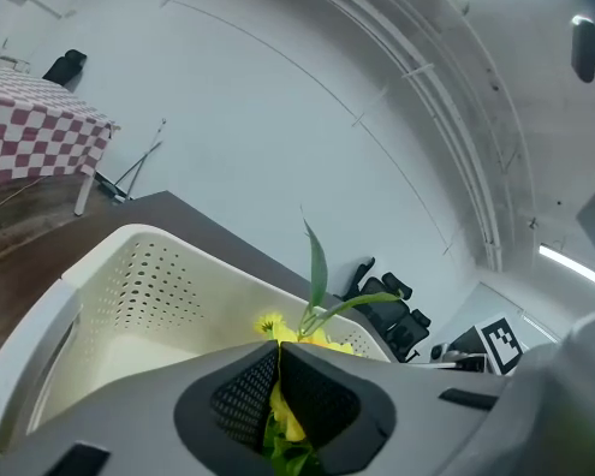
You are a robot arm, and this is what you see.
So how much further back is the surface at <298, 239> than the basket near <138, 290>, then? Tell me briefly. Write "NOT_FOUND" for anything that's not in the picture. Estimated 1.78m.
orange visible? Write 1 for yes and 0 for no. 0
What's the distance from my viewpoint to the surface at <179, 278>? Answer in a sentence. The surface at <179, 278> sits about 0.15m away.
